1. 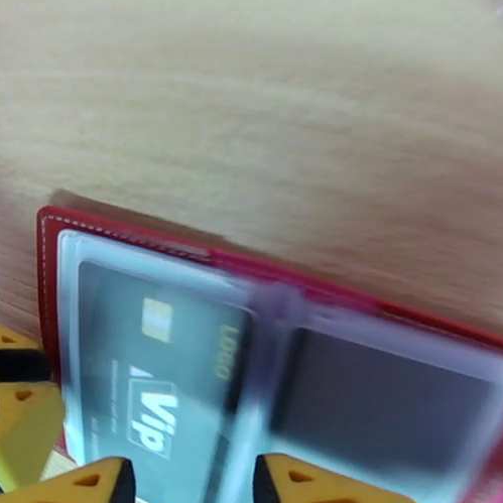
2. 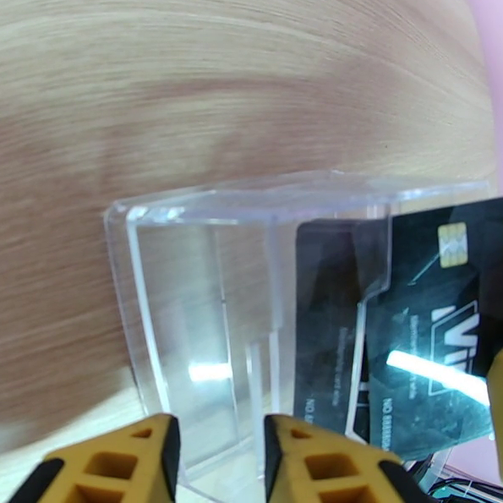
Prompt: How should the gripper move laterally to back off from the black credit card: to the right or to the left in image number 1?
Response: right

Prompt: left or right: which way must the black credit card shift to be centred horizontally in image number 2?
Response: left

